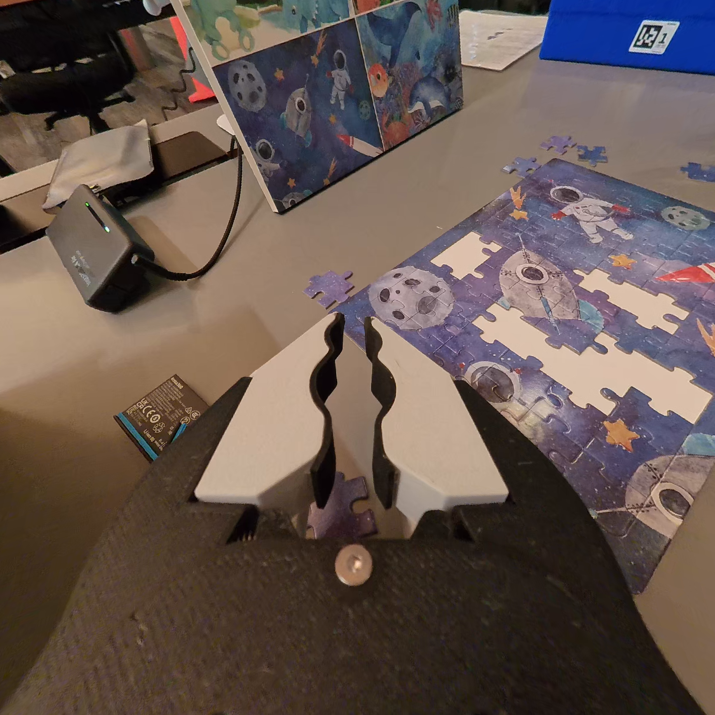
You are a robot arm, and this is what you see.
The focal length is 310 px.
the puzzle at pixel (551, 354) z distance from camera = 0.198 meters
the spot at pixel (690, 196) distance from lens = 0.270 meters
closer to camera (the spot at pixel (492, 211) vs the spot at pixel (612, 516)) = The spot at pixel (612, 516)
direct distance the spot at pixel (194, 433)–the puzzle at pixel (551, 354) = 0.204 meters
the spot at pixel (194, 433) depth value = 0.078 meters
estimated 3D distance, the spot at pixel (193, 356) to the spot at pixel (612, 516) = 0.257 meters
